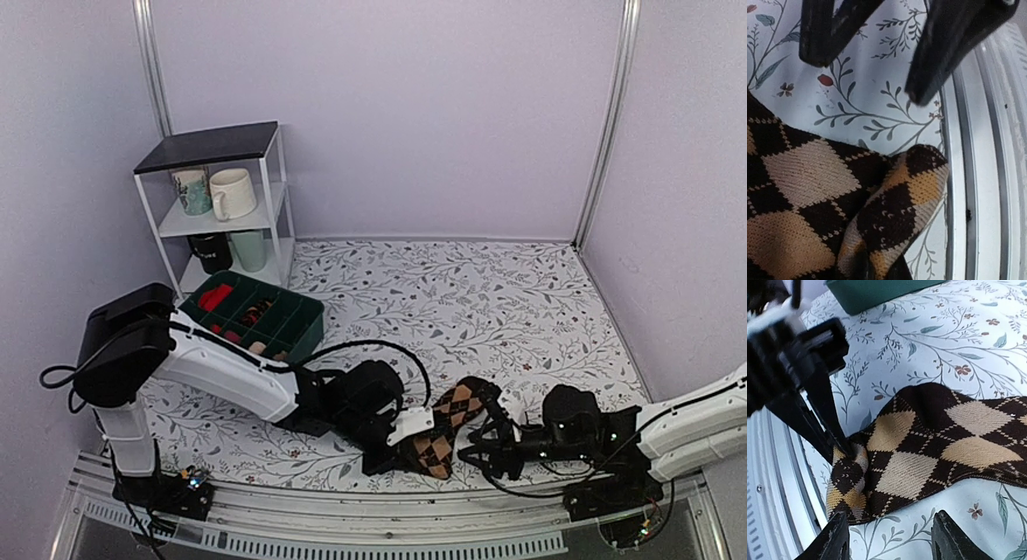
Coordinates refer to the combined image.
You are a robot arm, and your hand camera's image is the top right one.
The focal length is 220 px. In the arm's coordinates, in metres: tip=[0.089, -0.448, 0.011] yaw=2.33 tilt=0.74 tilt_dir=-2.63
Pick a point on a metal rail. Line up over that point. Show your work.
Metal rail: at (985, 192)
Going straight down, the gripper lands at: (881, 260)
Error right in the picture ≈ 0.072 m
Error up in the picture ≈ 0.032 m
Picture right, in the arm's axes = (cos(yaw), sin(yaw)) = (cos(2.33), sin(2.33)) = (-0.688, 0.725)
Picture up, in the arm's axes = (-sin(yaw), cos(yaw)) = (-0.725, -0.688)
Move = error right * picture right + error up * picture up = 0.072 * (-0.688, 0.725) + 0.032 * (-0.725, -0.688) = (-0.073, 0.030) m
Target = tip + move = (0.089, -0.448) + (-0.073, 0.030) = (0.016, -0.418) m
Length of the move = sqrt((-0.073)^2 + 0.030^2) = 0.079 m
Lined up to begin with (within 0.02 m)? 0.079 >= 0.02, so no
